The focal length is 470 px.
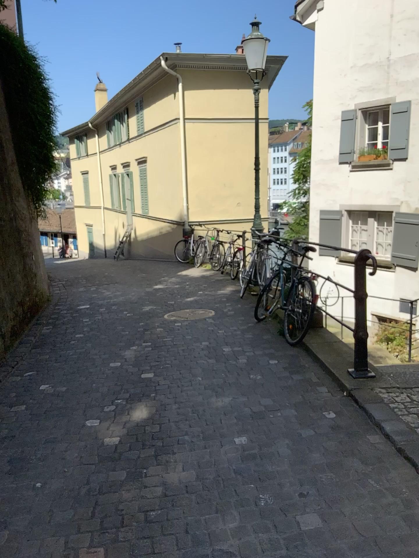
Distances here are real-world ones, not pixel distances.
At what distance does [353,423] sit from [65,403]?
2.07 meters

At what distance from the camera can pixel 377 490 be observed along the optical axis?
7.28ft

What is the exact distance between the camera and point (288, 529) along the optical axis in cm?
200

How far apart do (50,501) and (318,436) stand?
1.51 m

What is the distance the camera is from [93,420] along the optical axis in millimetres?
3203

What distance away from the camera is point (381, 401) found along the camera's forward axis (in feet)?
10.2

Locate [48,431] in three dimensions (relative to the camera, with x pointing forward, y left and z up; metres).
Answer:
(3.09, 1.07, -1.02)

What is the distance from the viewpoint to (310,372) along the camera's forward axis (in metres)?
3.84

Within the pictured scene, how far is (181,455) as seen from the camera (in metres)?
2.68

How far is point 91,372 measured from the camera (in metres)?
4.20

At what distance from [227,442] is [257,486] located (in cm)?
48

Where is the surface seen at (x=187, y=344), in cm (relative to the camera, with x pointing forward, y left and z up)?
(494, 24, -71)

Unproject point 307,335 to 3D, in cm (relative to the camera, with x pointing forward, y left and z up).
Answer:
(480, -99, -60)

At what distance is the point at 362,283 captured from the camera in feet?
11.2

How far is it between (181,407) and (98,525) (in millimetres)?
1253

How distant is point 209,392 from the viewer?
3564 mm
